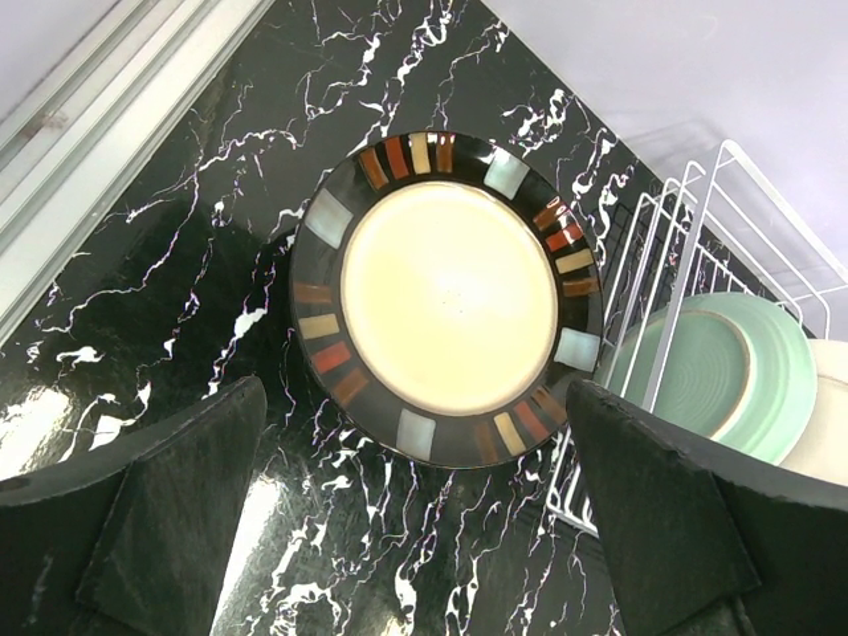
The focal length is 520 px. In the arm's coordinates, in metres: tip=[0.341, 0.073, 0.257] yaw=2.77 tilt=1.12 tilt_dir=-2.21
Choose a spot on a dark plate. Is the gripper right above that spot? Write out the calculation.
Dark plate: at (469, 440)
Where the gripper would land: (248, 405)
Error right in the image: about 0.115 m
Error up in the image: about -0.021 m
Image right, in the arm's axes = (cos(yaw), sin(yaw)) = (cos(2.77), sin(2.77)) = (-0.932, 0.363)
Image up, in the arm's axes = (-sin(yaw), cos(yaw)) = (-0.363, -0.932)
Move = error right * image right + error up * image up = 0.115 * (-0.932, 0.363) + (-0.021) * (-0.363, -0.932) = (-0.100, 0.061) m
New position = tip + move = (0.341, 0.073) + (-0.100, 0.061) = (0.241, 0.134) m
Length of the move = sqrt((-0.100)^2 + 0.061^2) = 0.117 m
Lined up (within 0.02 m)? 0.117 >= 0.02, so no
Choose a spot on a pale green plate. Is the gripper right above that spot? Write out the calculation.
Pale green plate: at (740, 383)
Where the gripper would land: (248, 405)
Error right in the image: about 0.303 m
Error up in the image: about 0.019 m
Image right, in the arm's axes = (cos(yaw), sin(yaw)) = (cos(2.77), sin(2.77)) = (-0.932, 0.363)
Image up, in the arm's axes = (-sin(yaw), cos(yaw)) = (-0.363, -0.932)
Move = error right * image right + error up * image up = 0.303 * (-0.932, 0.363) + 0.019 * (-0.363, -0.932) = (-0.289, 0.092) m
New position = tip + move = (0.341, 0.073) + (-0.289, 0.092) = (0.052, 0.165) m
Length of the move = sqrt((-0.289)^2 + 0.092^2) = 0.303 m
Lined up (within 0.02 m)? 0.303 >= 0.02, so no
